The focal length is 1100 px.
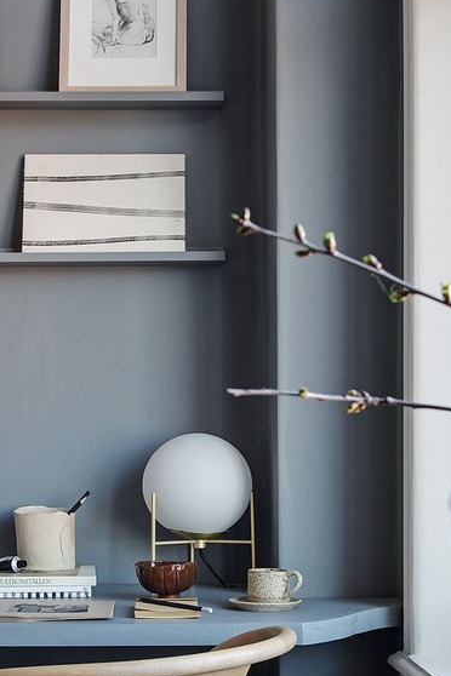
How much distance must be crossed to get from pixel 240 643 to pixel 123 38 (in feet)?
4.43

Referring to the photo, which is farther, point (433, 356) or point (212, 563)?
point (212, 563)

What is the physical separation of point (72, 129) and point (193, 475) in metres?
0.82

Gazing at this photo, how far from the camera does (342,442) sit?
2.15 metres

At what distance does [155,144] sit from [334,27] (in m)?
0.45

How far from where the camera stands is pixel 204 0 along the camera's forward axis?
2501 mm

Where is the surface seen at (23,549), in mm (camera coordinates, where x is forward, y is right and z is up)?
(2177, -408, -426)

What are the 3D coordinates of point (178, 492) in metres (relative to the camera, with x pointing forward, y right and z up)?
(2.15, -0.09, -0.30)

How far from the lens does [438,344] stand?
2.00 metres

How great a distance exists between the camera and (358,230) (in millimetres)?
2192

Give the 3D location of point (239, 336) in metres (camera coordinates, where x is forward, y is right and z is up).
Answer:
(2.42, 0.03, 0.00)

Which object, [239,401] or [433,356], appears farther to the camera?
[239,401]

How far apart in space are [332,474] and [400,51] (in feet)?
2.70

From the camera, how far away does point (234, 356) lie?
7.93 feet

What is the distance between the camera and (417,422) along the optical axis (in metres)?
2.00

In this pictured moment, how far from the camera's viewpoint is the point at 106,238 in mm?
2384

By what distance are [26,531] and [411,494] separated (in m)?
0.76

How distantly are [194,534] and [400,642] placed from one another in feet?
1.58

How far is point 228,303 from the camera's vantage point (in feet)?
7.96

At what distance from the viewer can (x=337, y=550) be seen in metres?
2.13
